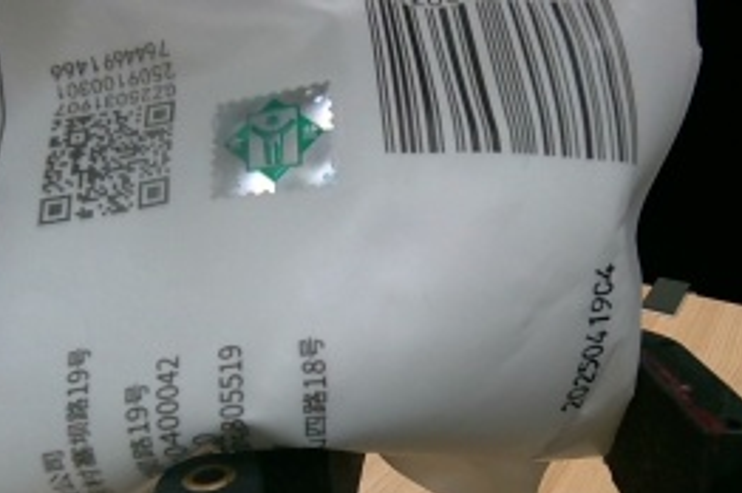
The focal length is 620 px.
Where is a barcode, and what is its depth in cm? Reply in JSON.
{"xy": [502, 72], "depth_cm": 7.4}
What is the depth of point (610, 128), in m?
0.07
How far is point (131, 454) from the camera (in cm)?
7.3
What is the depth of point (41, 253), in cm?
7.7
